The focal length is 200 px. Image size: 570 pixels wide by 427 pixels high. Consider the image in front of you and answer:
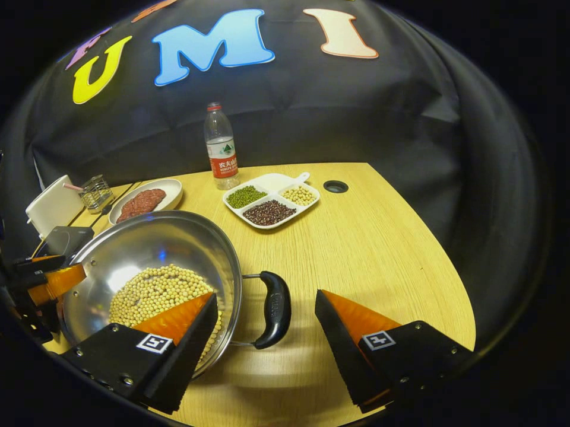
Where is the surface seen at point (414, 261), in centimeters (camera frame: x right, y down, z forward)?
(19.4, 7.6, 22.4)

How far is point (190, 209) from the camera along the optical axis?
1.206ft

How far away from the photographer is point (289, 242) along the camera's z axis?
0.906 feet

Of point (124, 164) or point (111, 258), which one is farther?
point (124, 164)

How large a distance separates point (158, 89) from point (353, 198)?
0.63 m

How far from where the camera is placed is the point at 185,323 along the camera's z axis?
86 mm

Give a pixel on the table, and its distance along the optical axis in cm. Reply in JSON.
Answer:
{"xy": [374, 237], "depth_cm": 27.1}

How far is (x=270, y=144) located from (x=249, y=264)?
1.239 feet

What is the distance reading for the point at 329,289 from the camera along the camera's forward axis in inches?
8.10

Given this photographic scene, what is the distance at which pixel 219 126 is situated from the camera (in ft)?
1.12

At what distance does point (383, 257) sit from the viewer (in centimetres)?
23.8

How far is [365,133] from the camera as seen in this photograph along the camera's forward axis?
45.5 centimetres

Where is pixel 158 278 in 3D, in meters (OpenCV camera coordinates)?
(-0.171, 0.102, 0.205)

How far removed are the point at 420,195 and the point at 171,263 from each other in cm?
69.7

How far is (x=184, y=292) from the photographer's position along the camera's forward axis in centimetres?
19.1

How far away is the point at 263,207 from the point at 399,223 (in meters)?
0.25

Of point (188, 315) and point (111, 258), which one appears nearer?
point (188, 315)

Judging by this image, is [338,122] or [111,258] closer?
[111,258]
